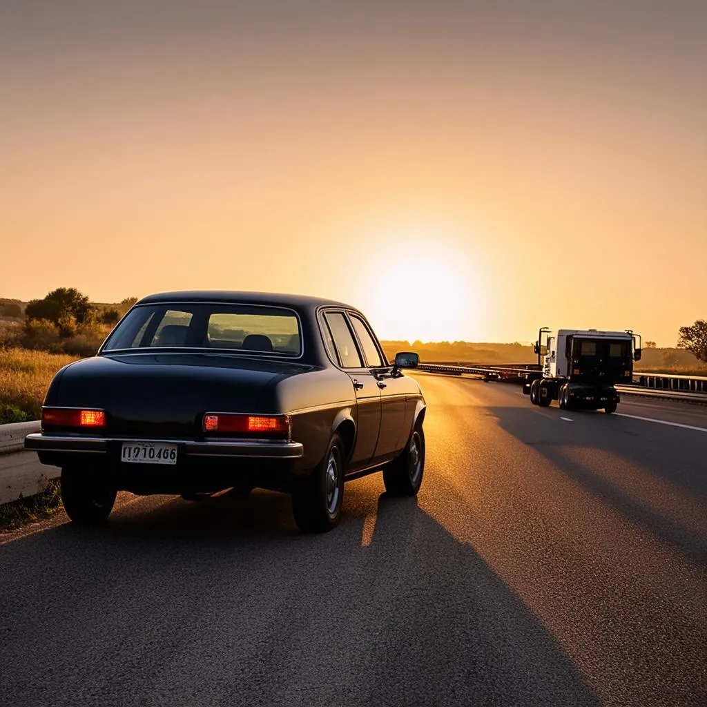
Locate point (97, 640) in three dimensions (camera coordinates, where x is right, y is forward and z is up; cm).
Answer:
(-127, 520, -142)

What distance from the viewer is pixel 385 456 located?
9844 millimetres

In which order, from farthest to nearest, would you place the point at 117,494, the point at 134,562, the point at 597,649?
the point at 117,494 → the point at 134,562 → the point at 597,649

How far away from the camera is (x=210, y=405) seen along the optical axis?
727cm

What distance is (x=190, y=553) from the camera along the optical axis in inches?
292

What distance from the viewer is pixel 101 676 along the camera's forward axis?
15.1 ft

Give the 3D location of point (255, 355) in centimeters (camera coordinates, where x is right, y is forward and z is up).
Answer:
(-77, 826, -1)

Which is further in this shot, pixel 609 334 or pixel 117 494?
pixel 609 334

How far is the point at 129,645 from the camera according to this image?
16.8ft

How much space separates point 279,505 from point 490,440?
903 cm

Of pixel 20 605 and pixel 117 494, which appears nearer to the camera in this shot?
pixel 20 605

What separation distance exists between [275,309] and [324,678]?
4.50 metres

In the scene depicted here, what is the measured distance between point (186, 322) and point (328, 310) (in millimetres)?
1237

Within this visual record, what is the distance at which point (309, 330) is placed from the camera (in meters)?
8.51

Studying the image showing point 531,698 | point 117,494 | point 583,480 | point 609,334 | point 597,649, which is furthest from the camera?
point 609,334

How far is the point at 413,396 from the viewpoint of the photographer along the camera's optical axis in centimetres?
1080

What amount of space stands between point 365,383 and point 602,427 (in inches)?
576

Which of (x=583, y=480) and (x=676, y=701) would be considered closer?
(x=676, y=701)

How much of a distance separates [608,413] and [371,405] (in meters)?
21.9

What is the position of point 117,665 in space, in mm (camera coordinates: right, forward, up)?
(-1077, 4773, -1422)

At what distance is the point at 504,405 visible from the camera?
32062mm

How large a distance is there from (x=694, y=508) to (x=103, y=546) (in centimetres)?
579

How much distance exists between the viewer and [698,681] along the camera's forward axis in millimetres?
4758
